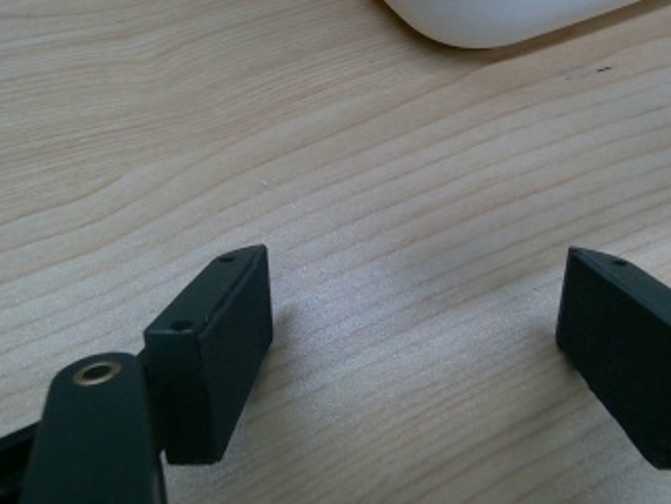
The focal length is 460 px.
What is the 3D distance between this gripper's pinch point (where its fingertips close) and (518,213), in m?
0.037

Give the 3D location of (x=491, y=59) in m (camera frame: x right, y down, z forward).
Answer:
(0.053, -0.065, 0.151)

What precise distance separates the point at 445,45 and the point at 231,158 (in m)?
0.084

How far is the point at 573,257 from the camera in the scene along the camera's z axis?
0.267 ft

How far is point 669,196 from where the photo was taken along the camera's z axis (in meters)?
0.119

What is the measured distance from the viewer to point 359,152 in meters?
0.134

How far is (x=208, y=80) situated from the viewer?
15.3 centimetres

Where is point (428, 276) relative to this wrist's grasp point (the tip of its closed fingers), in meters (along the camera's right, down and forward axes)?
(0.005, -0.001, 0.001)

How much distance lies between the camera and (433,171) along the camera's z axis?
12.9 centimetres

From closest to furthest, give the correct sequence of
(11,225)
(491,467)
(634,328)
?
(634,328) → (491,467) → (11,225)

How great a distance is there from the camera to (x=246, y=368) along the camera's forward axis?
0.083 m

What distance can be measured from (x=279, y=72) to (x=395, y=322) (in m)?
0.094

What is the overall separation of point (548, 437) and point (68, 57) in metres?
0.186

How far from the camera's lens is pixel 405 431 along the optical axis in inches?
3.78

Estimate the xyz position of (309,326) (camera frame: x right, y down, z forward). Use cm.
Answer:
(-0.6, 1.8, 10.9)

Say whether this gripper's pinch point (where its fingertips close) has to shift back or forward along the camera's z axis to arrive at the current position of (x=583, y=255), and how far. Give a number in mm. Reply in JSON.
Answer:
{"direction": "back", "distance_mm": 32}

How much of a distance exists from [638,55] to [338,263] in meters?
0.129

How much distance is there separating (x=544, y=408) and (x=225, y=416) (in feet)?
0.220

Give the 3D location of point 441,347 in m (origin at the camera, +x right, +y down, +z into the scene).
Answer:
(0.025, 0.022, 0.104)

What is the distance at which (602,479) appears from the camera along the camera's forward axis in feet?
0.289

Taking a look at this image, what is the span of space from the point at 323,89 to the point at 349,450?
108 millimetres

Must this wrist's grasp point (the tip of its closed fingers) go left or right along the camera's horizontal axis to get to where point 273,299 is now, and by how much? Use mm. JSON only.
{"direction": "left", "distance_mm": 34}

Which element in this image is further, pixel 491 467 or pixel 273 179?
pixel 273 179

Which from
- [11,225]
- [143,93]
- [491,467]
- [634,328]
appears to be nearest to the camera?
[634,328]

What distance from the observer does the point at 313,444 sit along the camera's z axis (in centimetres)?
9.7

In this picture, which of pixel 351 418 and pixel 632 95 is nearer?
pixel 351 418

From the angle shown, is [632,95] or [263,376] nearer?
[263,376]
